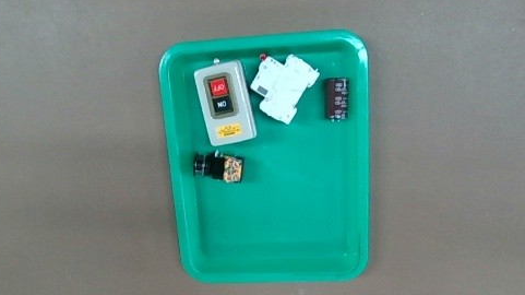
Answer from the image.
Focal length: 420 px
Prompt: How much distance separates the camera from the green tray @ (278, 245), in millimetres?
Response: Around 618 mm.

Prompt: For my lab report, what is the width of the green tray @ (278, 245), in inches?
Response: Around 10.4 in.

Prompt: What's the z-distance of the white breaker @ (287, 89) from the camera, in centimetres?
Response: Around 52.5 cm.

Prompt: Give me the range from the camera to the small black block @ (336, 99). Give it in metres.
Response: Around 0.528 m.

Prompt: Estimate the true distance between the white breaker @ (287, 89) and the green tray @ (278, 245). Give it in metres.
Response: Around 0.225 m.

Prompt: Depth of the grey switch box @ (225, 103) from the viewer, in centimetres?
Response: Around 52.1 cm.

